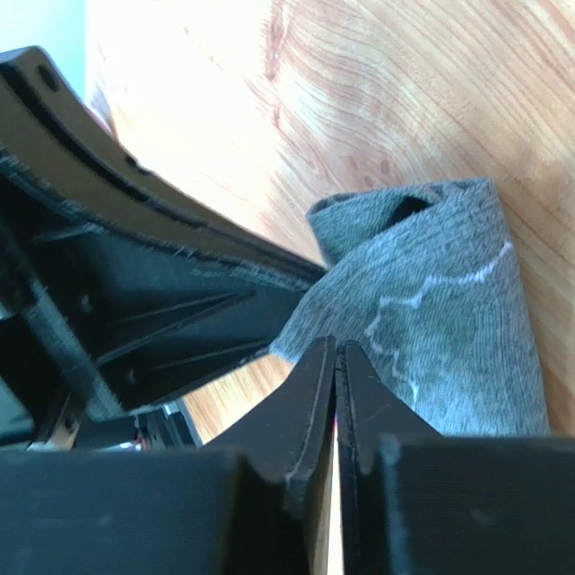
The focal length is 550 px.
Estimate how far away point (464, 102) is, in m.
0.164
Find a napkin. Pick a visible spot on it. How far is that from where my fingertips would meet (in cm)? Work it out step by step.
Where the fingertips would meet: pixel (333, 349), depth ≈ 14.9 cm
Napkin: pixel (444, 326), depth ≈ 14.1 cm
Ahead = object depth - fingertip depth = 14.1 - 14.9 = -0.8 cm
Right of the fingertips ≈ 2.8 cm
Down from the fingertips ≈ -0.7 cm
Distance = √(ahead² + right² + down²) = √((-0.8)² + 2.8² + (-0.7)²) = 3.0 cm
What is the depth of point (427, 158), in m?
0.179
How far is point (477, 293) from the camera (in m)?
0.136
